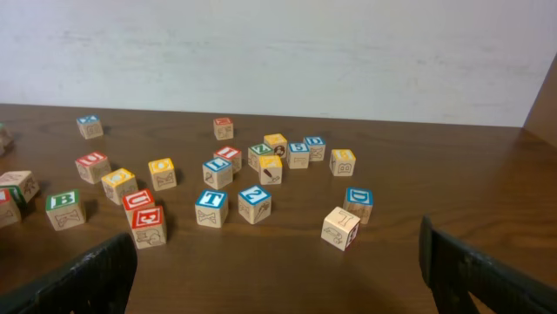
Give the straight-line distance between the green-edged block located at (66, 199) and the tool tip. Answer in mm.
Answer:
322 mm
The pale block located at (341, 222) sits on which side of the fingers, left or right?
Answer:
right
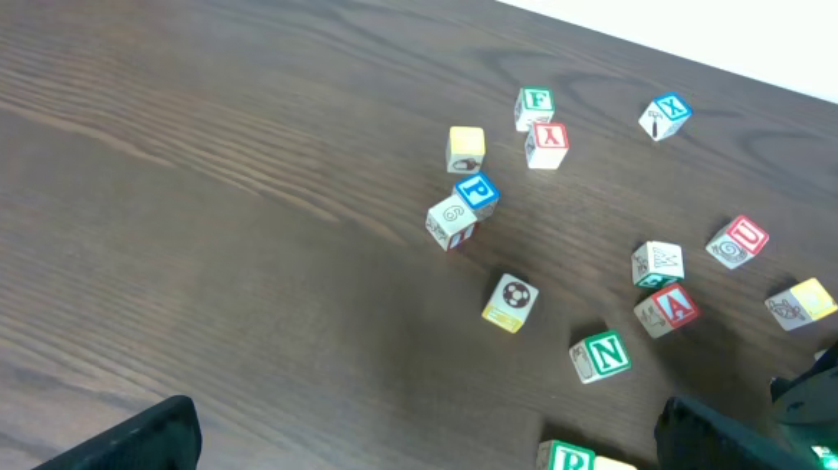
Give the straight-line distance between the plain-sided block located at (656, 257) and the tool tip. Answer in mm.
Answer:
347 mm
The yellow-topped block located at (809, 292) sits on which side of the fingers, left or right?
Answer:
right
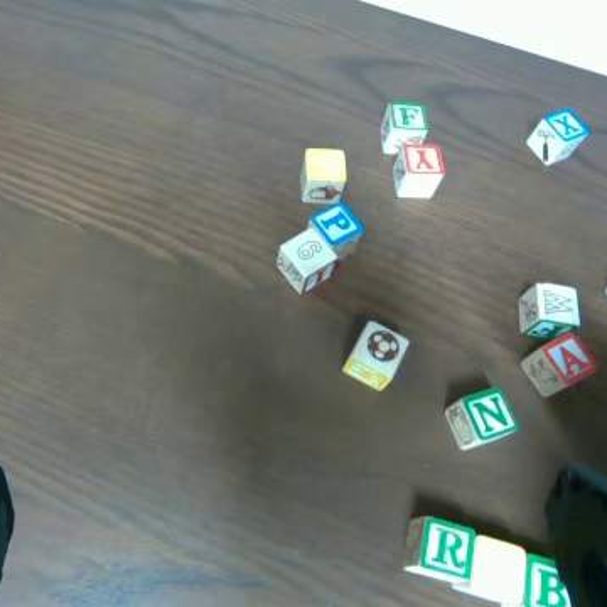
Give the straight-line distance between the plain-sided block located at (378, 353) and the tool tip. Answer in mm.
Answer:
268 mm
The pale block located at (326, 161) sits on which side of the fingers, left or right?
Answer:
right
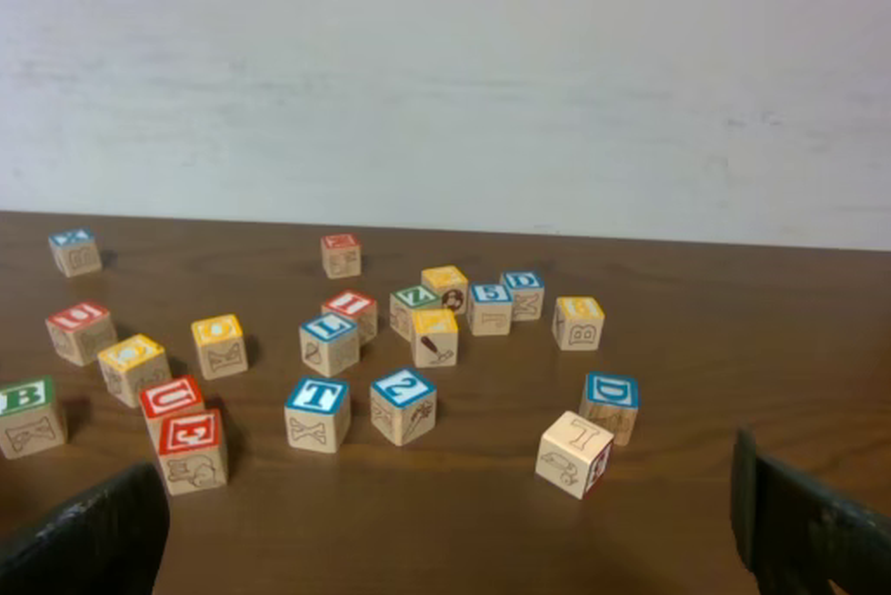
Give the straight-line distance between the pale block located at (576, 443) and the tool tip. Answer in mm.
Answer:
226 mm
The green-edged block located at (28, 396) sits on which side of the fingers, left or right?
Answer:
left
